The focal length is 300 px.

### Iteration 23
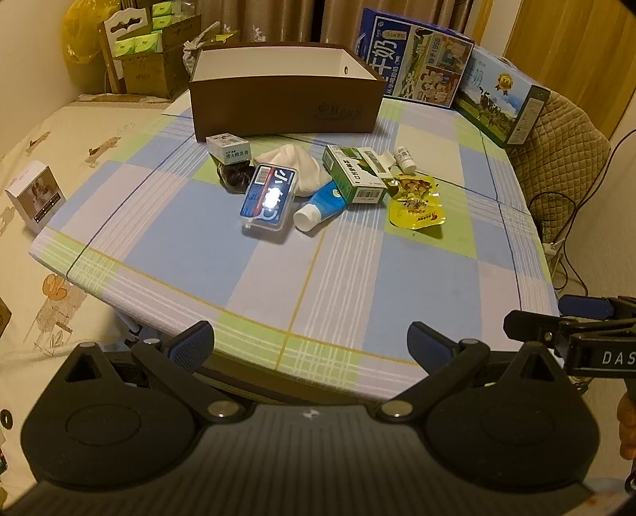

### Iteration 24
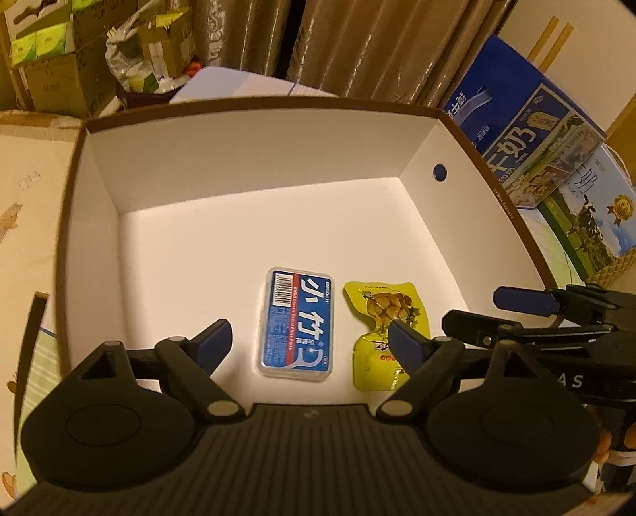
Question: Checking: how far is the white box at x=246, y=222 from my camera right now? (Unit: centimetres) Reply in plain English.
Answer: 28.0cm.

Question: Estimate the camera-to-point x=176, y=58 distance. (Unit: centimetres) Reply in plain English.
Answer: Close to 66.3cm.

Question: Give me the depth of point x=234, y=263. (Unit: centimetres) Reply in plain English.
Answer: About 25.7cm from the camera.


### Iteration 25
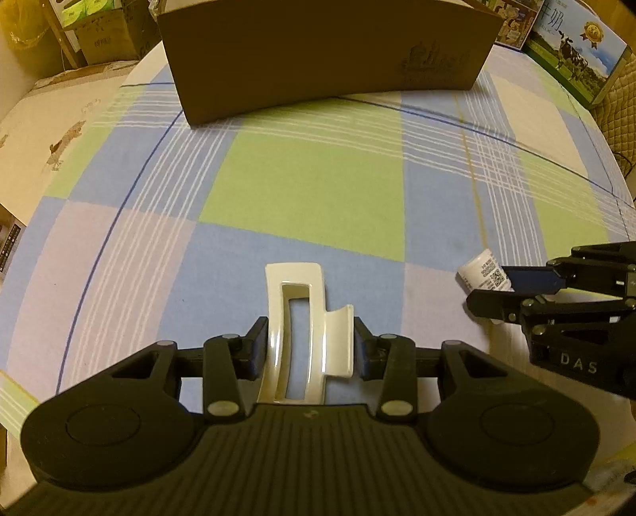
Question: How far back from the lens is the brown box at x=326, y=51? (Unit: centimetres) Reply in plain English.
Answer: I'd estimate 21.4cm.

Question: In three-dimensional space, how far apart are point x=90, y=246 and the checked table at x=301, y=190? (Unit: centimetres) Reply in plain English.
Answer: 17.4cm

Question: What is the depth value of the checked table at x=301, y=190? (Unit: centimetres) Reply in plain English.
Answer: It's roughly 22.0cm from the lens.

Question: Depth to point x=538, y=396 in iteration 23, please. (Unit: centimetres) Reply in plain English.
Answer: Approximately 5.3cm.

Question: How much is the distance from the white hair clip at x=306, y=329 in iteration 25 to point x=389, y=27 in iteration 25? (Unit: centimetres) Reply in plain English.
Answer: 25.6cm


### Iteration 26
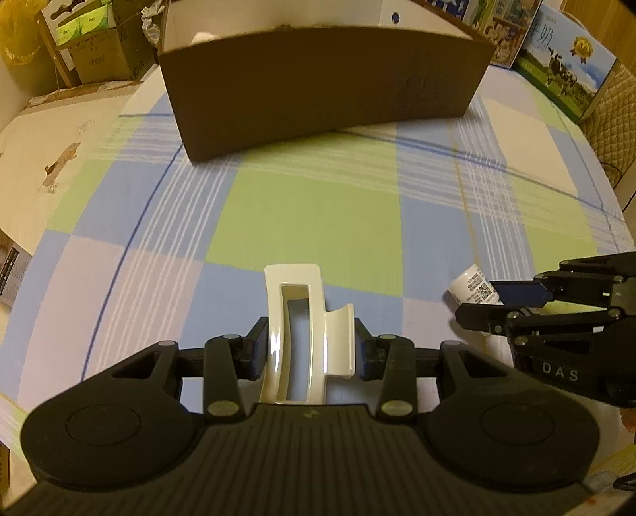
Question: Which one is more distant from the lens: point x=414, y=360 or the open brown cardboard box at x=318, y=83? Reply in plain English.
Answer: The open brown cardboard box at x=318, y=83 is deeper.


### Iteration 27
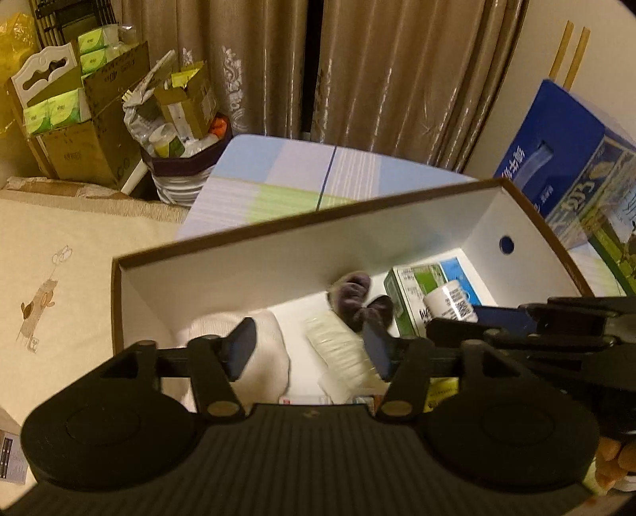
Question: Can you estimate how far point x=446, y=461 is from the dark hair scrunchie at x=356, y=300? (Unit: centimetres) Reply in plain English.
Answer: That's roughly 20.2cm.

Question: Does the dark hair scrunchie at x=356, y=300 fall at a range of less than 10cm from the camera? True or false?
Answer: false

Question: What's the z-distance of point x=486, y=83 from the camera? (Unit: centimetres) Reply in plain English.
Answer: Roughly 92.4cm.

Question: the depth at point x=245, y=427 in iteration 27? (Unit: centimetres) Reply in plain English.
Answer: Point x=245, y=427 in iteration 27 sits about 5.5cm away.

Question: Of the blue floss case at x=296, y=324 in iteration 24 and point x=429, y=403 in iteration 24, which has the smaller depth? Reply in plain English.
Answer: That would be point x=429, y=403 in iteration 24.

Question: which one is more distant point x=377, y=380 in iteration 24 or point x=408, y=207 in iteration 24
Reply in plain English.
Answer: Point x=408, y=207 in iteration 24.

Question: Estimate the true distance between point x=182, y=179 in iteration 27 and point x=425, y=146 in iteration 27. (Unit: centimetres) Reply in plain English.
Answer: About 107.5cm.

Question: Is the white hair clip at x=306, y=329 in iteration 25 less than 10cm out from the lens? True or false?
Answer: false

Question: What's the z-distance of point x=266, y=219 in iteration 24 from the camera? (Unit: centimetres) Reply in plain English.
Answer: Somewhere near 28.7cm.

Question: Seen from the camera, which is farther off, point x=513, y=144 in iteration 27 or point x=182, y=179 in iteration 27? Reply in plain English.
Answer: It's point x=182, y=179 in iteration 27.

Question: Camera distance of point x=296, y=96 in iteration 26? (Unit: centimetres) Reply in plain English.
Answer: 23.2cm or so.

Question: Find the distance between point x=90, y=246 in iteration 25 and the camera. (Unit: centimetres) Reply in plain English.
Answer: About 18.7cm from the camera.

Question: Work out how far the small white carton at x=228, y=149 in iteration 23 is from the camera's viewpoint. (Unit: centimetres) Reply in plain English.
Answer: Estimated at 36.2cm.

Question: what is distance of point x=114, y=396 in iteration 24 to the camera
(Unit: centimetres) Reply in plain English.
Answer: Around 5.5cm.

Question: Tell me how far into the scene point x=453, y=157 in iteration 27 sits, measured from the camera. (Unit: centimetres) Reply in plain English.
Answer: About 127.4cm.

